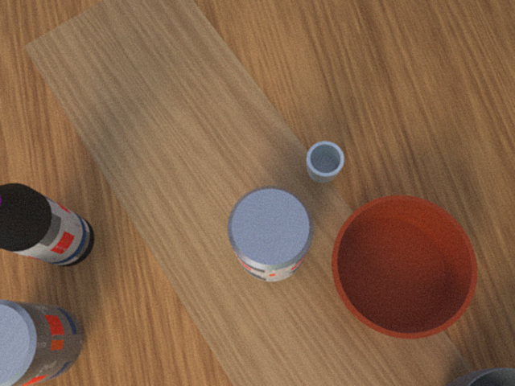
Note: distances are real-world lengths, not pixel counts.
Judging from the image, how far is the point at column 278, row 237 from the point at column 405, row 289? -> Approximately 0.168 m
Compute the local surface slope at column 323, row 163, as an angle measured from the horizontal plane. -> Approximately 0°
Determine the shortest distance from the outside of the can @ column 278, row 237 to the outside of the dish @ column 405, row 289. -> Approximately 0.023 m
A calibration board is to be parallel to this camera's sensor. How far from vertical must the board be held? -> Approximately 74°
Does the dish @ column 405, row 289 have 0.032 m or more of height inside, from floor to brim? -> Yes
